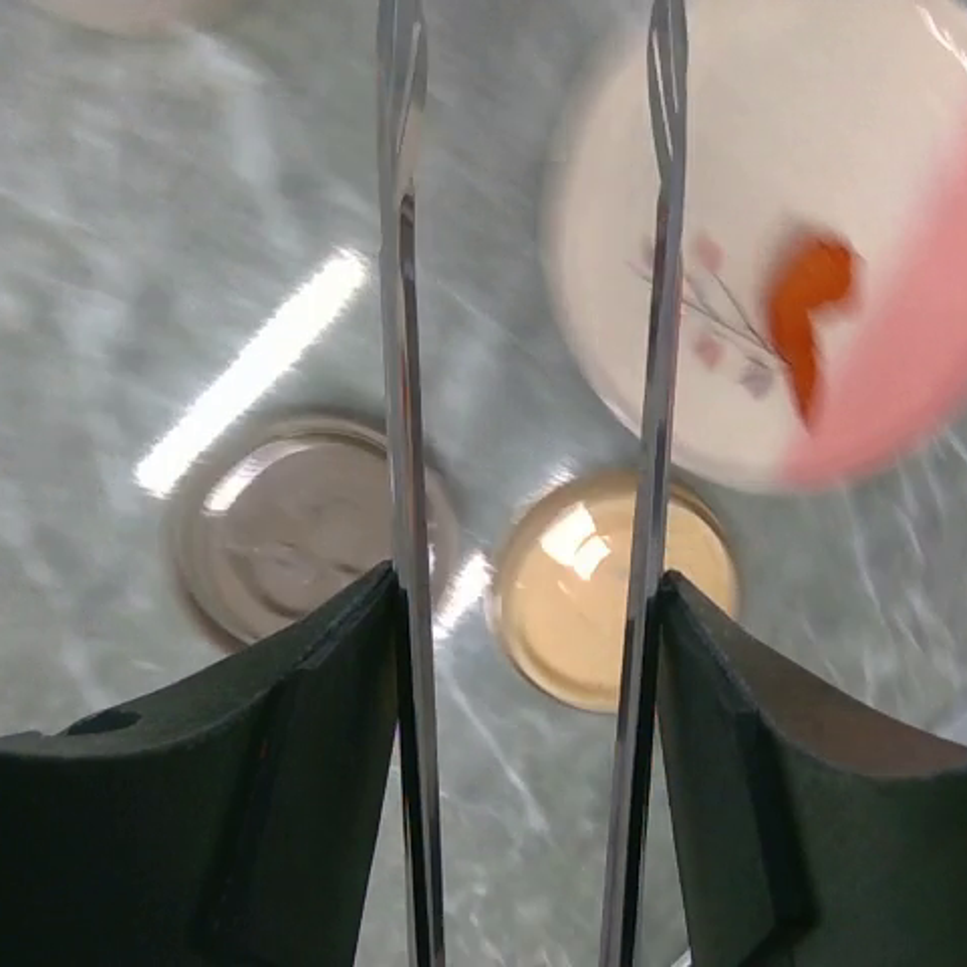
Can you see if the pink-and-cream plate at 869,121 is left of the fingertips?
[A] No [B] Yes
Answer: A
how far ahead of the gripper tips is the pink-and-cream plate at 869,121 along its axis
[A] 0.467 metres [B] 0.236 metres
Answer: B
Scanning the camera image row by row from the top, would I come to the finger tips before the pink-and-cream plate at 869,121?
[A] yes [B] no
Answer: B
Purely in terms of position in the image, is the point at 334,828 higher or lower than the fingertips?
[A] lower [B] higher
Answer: A
